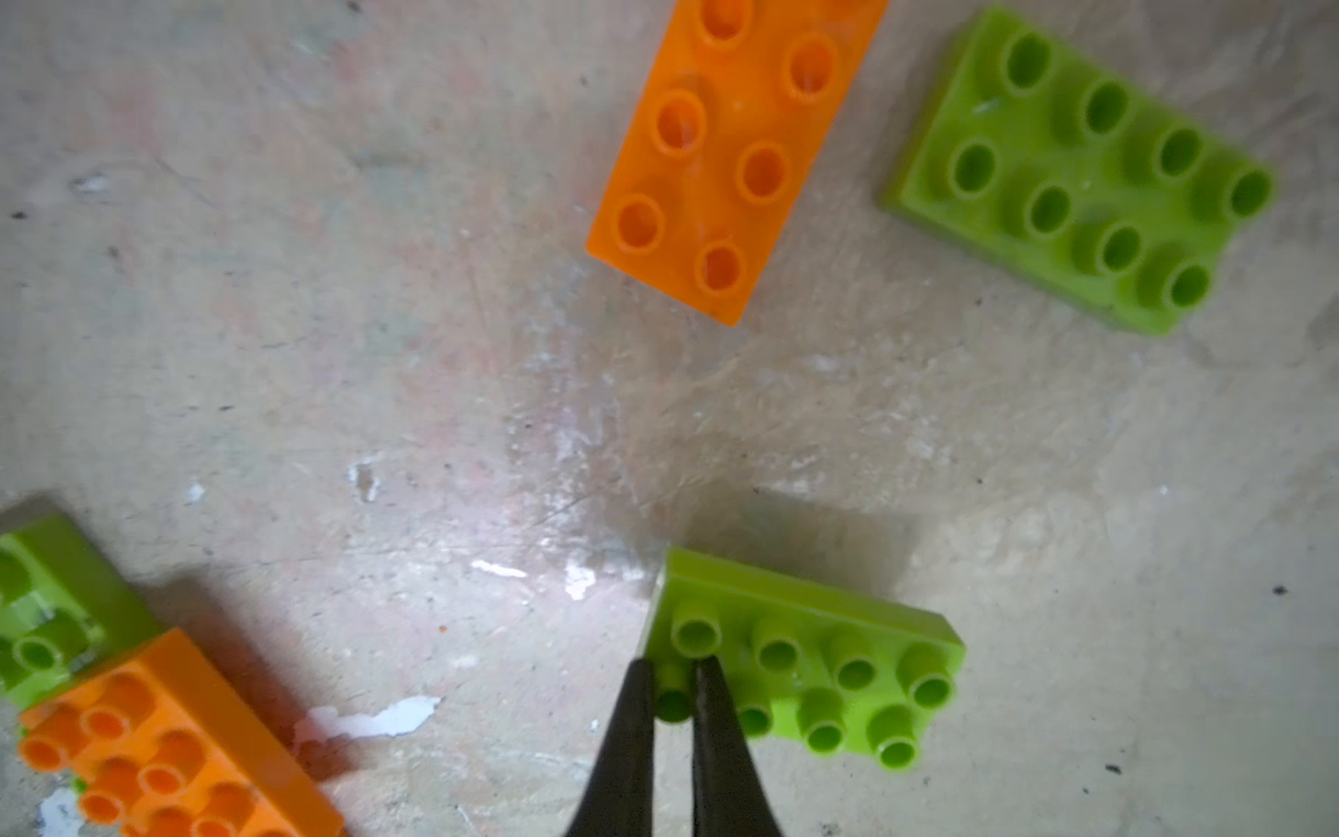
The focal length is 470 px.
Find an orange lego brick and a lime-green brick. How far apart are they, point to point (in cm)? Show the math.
Orange lego brick: pixel (755, 65), depth ≈ 7.9 cm
Lime-green brick: pixel (1048, 164), depth ≈ 8.5 cm
Difference in the image plane ≈ 5.5 cm
Depth difference = 8.5 - 7.9 = 0.6 cm
Total distance = √(difference in the image plane² + depth difference²) = √(5.5² + 0.6²) = 5.5 cm
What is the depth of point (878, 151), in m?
0.092
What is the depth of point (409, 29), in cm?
8.4
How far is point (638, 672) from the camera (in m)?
0.087
